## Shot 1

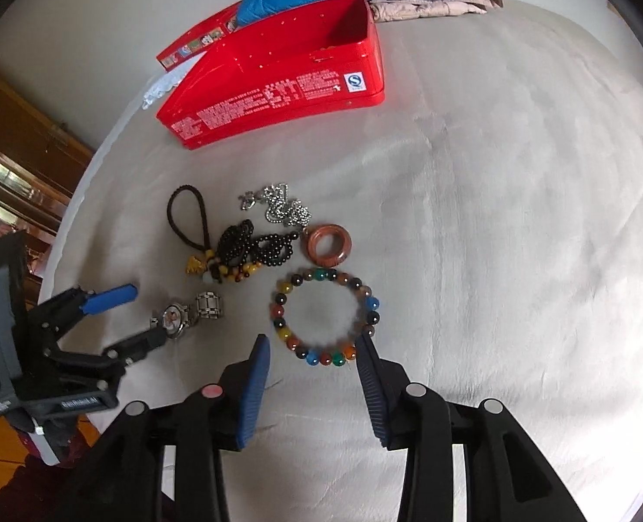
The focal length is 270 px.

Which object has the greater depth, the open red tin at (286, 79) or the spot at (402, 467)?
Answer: open red tin at (286, 79)
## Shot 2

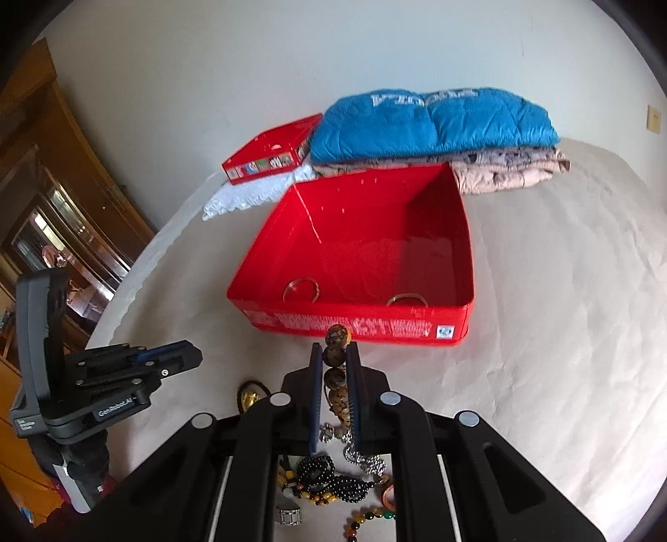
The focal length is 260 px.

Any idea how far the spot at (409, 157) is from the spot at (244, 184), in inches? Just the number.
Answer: 15.2
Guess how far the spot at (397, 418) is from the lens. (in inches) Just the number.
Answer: 2.7
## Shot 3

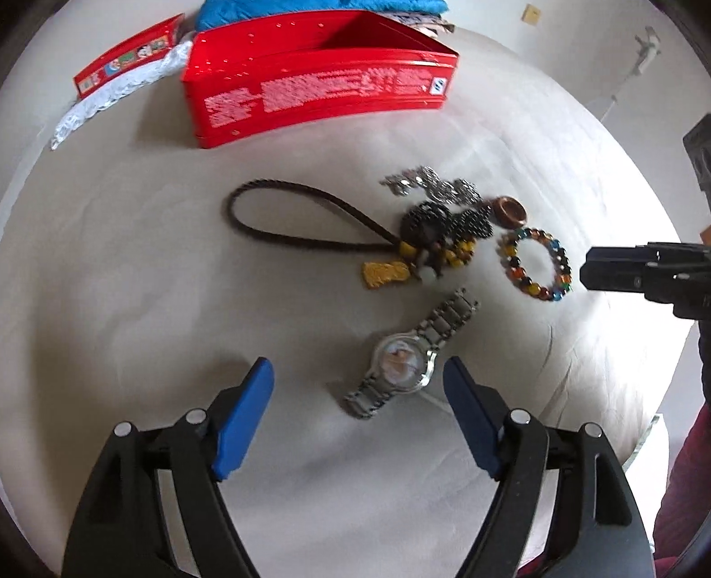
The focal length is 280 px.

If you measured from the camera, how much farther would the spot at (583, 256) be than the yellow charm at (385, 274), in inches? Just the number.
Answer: 1.2
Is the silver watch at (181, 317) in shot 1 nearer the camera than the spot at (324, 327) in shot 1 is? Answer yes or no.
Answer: no
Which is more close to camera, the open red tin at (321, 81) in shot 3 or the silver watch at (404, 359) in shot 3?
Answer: silver watch
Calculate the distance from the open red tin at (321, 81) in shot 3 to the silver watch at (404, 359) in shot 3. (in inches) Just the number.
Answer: 8.3
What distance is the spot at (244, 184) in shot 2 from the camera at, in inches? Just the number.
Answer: 22.1
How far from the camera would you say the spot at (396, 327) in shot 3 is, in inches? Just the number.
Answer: 5.7
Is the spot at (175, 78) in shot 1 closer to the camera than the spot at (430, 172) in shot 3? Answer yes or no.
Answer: no
